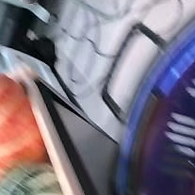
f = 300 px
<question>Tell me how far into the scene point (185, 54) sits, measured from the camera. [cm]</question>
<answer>Point (185, 54) sits about 42.2 centimetres away.</answer>
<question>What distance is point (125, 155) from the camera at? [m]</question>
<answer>About 0.468 metres from the camera.</answer>
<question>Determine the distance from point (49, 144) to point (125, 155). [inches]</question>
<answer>They're about 4.6 inches apart.</answer>
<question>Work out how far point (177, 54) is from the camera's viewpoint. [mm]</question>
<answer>Estimated at 425 millimetres.</answer>
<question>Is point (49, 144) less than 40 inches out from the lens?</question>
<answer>Yes.</answer>
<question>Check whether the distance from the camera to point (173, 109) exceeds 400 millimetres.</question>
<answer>Yes.</answer>
